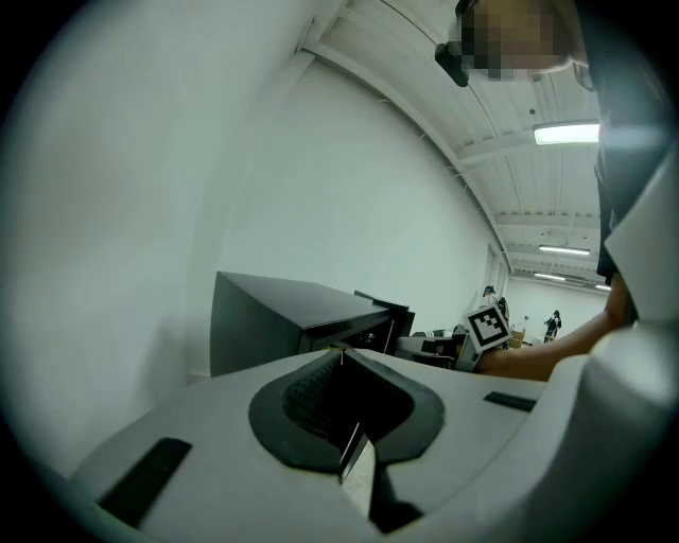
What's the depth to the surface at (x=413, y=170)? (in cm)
129.4
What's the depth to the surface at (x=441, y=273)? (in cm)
168.1
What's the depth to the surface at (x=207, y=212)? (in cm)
61.1
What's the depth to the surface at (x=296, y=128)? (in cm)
76.9
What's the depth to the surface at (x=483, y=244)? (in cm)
240.9
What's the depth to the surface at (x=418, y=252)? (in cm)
141.1
